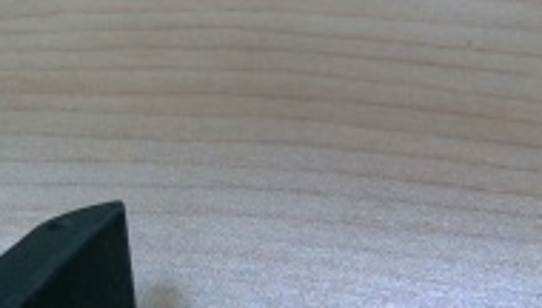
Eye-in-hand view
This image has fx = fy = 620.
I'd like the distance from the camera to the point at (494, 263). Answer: 0.10 m.
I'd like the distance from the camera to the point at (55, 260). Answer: 0.07 m.
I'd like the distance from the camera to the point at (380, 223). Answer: 0.11 m.
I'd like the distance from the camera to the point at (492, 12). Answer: 0.13 m.
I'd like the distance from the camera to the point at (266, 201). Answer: 0.11 m.
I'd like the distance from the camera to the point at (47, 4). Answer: 0.14 m.
